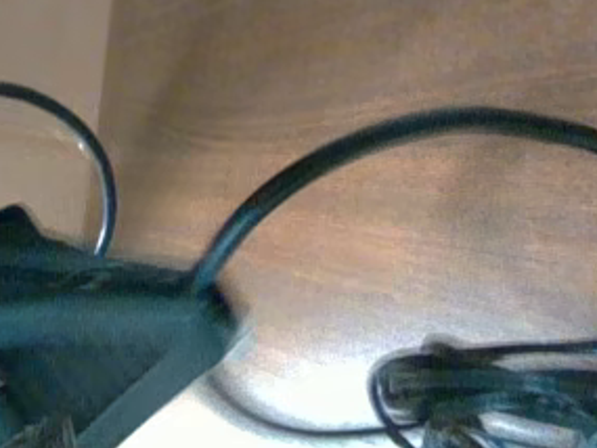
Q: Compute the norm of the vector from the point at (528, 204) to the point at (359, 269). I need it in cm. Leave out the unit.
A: 14.1
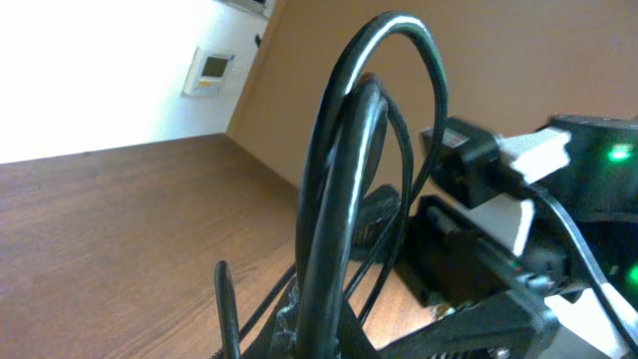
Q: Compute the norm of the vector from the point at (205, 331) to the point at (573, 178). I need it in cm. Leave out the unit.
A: 48.2
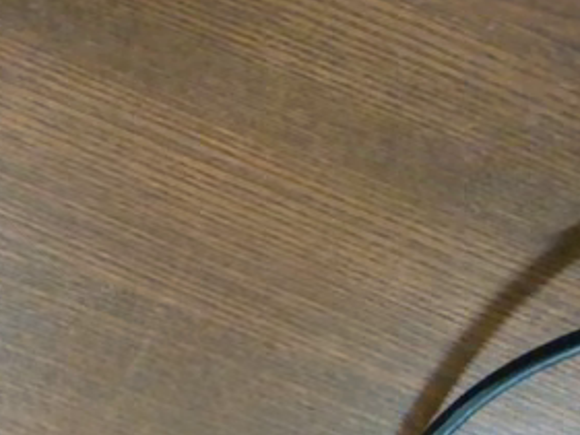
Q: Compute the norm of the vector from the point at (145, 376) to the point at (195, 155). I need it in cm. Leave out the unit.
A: 6.6
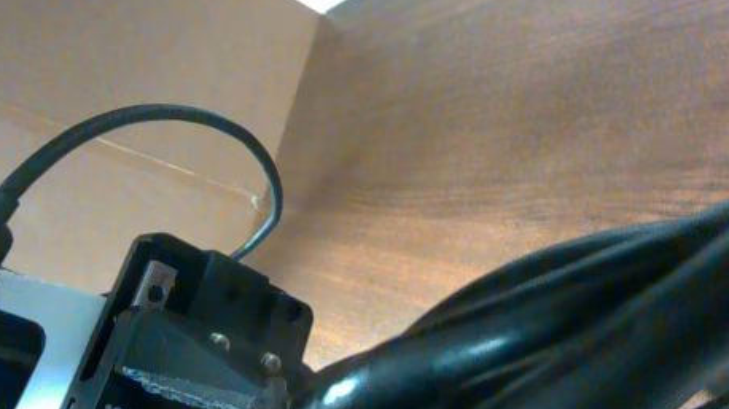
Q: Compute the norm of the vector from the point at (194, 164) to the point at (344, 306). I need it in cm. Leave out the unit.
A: 44.9
